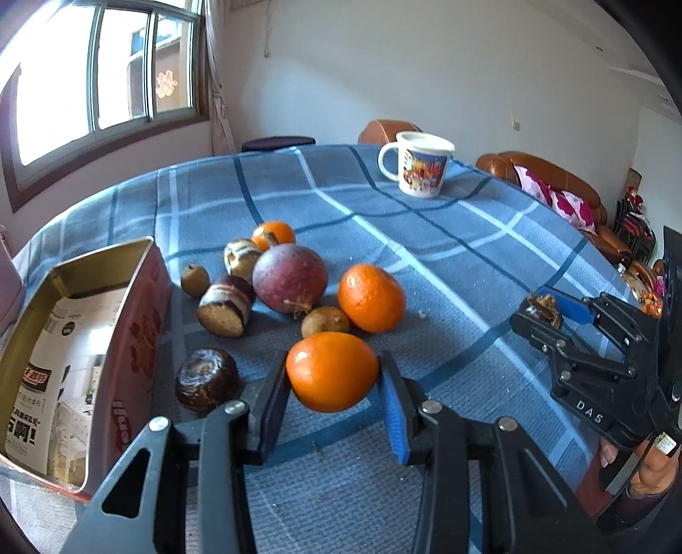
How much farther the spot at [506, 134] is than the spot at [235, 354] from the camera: 67 inches.
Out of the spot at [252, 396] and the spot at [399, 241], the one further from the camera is the spot at [399, 241].
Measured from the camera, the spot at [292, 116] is 77 inches away.
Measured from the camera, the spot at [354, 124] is 79 inches away.
